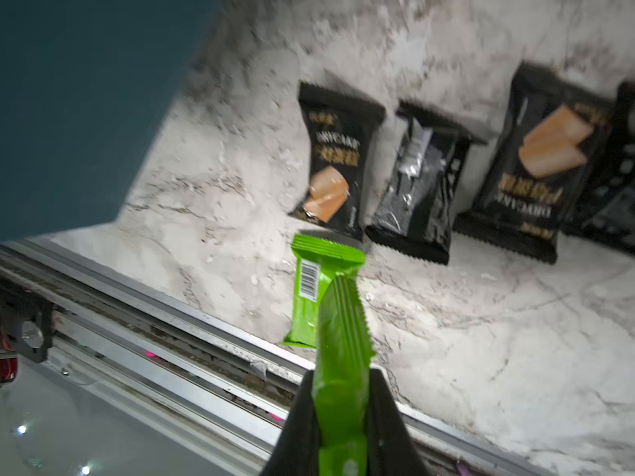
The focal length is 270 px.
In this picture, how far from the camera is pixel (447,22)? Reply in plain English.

Around 14.5 centimeters.

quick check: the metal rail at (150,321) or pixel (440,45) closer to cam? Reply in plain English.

Pixel (440,45) is closer to the camera.

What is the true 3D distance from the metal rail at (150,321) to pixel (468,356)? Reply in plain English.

It comes to 30.1 centimeters.

